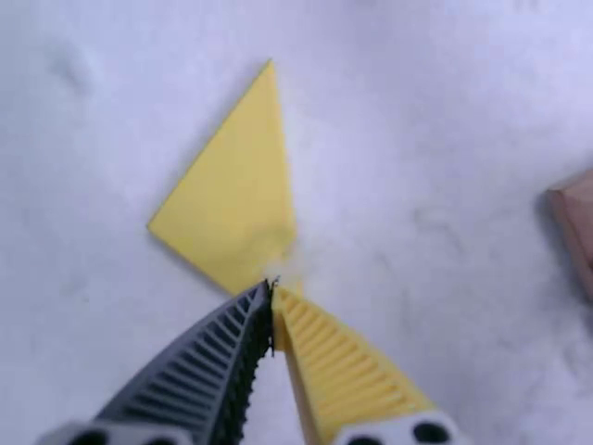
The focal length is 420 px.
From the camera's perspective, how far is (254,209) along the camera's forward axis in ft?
0.461

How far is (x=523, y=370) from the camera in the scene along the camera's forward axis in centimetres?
15.3

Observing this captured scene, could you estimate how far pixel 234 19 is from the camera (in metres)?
0.140

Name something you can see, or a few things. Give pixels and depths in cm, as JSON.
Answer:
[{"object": "yellow triangle", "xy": [236, 209], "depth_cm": 14.0}]

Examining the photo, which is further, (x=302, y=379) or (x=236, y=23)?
(x=236, y=23)

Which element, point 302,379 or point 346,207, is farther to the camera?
point 346,207

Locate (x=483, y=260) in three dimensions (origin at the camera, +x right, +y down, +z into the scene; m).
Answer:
(0.066, 0.013, 0.149)

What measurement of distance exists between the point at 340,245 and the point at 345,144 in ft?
0.116

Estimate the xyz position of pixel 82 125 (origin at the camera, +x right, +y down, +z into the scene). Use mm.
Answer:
(-73, -33, 143)

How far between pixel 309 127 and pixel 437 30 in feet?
0.175

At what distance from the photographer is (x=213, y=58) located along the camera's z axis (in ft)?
0.463

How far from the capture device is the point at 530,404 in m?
0.155

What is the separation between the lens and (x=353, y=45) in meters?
0.141

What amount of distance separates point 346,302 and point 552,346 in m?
0.076

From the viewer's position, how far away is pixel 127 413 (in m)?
0.080

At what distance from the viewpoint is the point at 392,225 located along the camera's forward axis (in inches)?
5.81

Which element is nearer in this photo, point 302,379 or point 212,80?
point 302,379

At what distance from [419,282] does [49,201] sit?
0.133 metres
